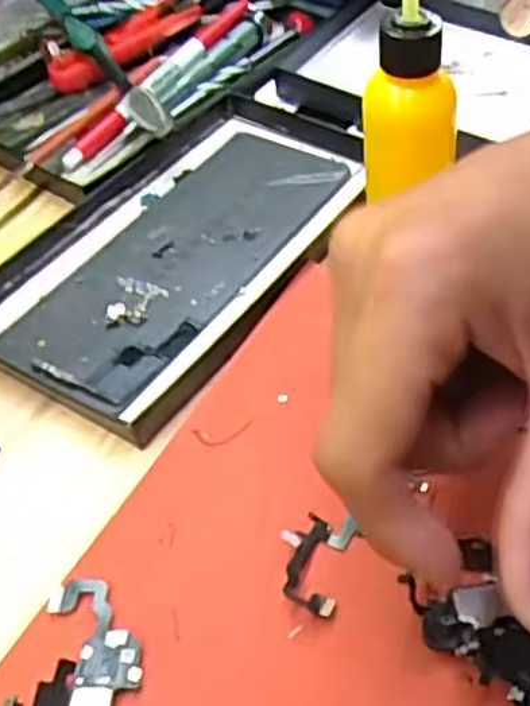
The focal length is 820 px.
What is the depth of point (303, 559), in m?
0.239
